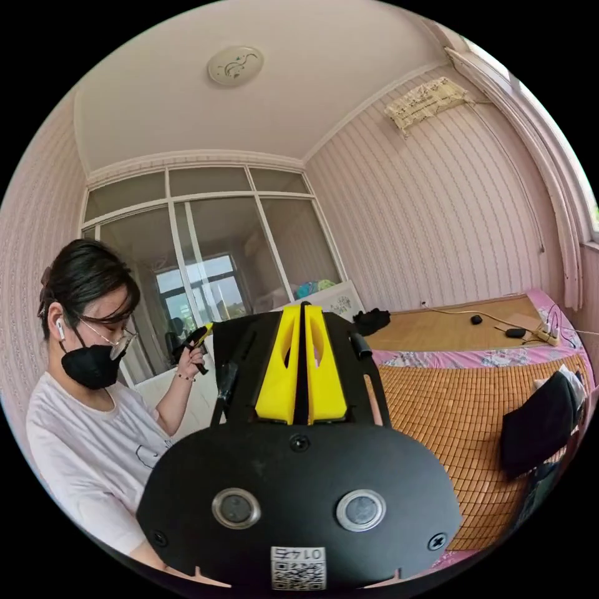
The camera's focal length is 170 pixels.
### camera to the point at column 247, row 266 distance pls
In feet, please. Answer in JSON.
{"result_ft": 6.6}

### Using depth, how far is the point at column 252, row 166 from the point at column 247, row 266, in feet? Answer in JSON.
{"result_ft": 4.9}

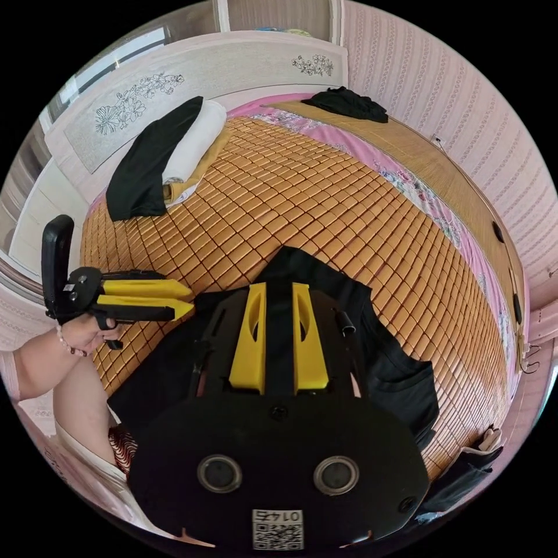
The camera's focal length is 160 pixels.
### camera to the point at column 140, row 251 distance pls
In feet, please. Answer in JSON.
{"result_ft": 1.0}

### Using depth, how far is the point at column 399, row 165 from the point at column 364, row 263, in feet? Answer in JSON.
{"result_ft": 1.7}

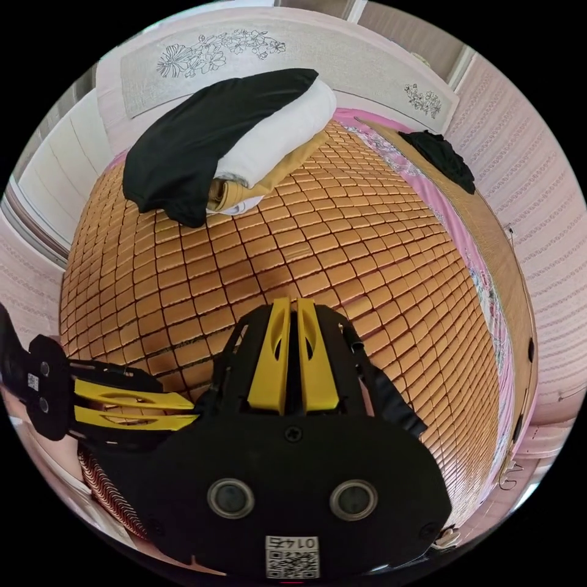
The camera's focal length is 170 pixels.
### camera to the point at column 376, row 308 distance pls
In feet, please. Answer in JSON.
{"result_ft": 0.8}

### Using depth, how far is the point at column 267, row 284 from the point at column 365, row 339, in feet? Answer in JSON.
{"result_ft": 0.5}

